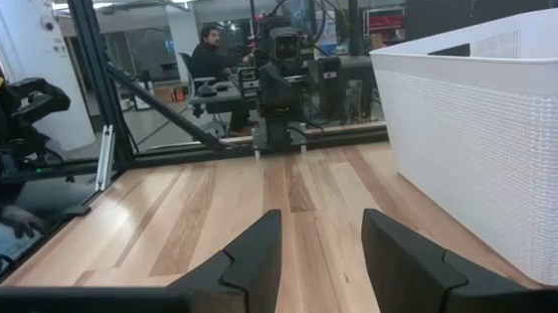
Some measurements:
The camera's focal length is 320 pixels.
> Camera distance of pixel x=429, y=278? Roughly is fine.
About 0.06 metres
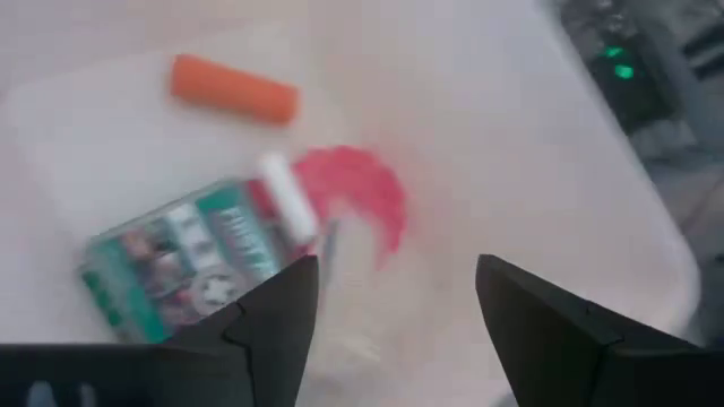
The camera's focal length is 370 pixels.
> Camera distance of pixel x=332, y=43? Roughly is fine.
About 0.33 metres
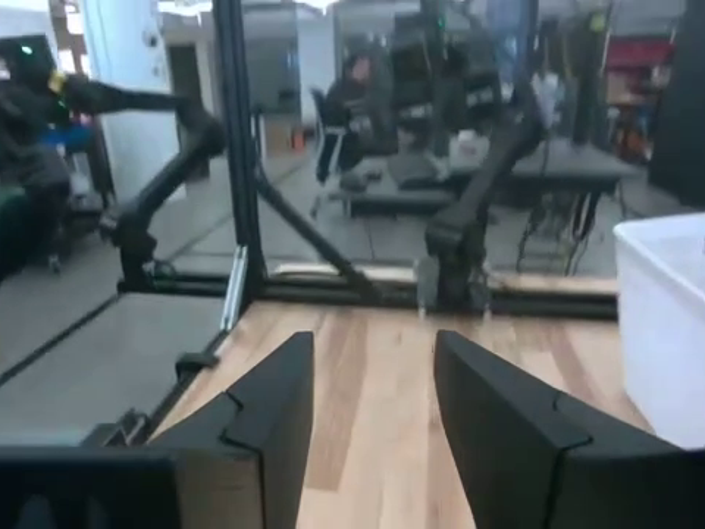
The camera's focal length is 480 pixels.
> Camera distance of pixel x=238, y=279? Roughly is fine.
About 0.82 metres
